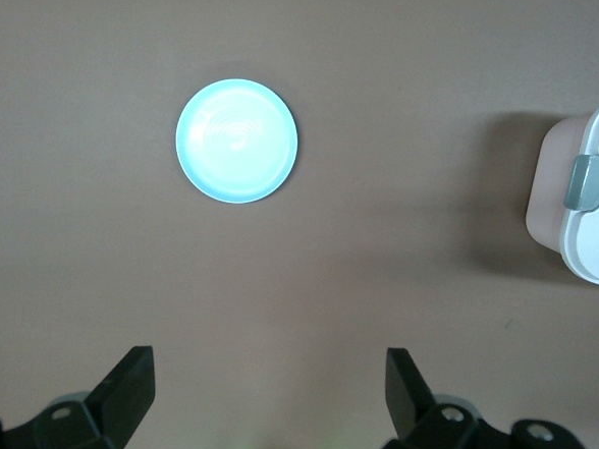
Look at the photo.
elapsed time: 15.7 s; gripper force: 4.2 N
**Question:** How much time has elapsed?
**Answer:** 15.7 s

**Question:** How far apart are the blue plate at [236, 141] and the surface at [561, 271] in real space, point to point in centimetres? Roughly is fine.
**Answer:** 56cm

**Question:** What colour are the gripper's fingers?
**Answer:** Black

**Question:** What's the range from the camera to the surface at [494, 183] in centimetres? Roughly is fine.
**Answer:** 62cm

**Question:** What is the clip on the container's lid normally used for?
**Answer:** It holds the lid firmly closed.

**Question:** How far into the scene is the blue plate at [236, 141], counting from the camera in centimetres? Roughly is fine.
**Answer:** 61cm

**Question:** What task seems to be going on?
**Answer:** The open gripper seems to be approaching items on a flat surface, perhaps to pick one up.

